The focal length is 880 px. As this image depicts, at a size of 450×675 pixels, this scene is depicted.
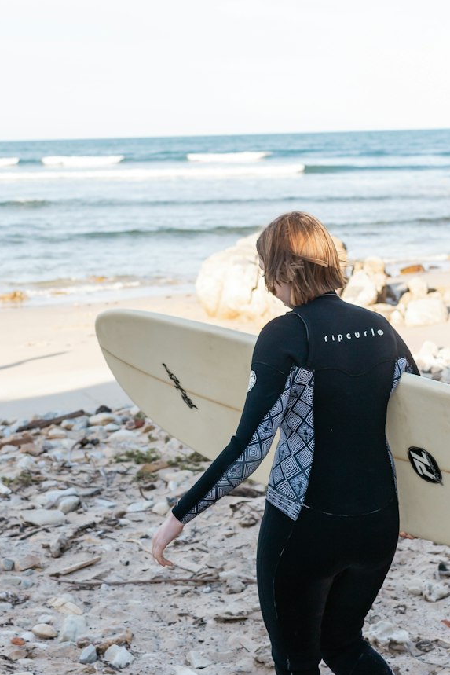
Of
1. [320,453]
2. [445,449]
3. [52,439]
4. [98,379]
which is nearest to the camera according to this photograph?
[320,453]

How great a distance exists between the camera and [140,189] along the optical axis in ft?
104

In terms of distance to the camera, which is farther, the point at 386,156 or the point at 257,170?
the point at 386,156

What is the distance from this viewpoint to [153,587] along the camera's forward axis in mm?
4030

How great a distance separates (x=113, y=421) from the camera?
21.1 feet

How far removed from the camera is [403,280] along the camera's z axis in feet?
44.9

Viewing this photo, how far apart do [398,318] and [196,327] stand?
23.7 feet

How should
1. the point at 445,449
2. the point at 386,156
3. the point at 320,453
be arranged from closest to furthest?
the point at 320,453, the point at 445,449, the point at 386,156

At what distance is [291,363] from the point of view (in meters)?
2.27

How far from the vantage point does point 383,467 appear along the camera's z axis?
240 centimetres

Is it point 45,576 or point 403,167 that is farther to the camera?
point 403,167

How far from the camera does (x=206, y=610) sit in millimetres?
3802

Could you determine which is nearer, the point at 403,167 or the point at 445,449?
the point at 445,449

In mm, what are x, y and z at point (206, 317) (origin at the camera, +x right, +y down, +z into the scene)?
(-223, -245, 10980)

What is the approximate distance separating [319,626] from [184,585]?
69.0 inches

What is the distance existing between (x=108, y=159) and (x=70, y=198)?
23.4 metres

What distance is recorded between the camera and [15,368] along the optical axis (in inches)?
343

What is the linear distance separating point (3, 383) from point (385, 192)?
23075 millimetres

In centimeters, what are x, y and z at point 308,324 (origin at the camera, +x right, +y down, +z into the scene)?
(22, -3, 229)

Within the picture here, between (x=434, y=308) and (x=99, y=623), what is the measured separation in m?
7.33

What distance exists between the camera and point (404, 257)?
1697cm

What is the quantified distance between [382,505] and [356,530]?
111 millimetres

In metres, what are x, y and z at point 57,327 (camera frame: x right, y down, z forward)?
(-2.01, -0.12, 10.66)
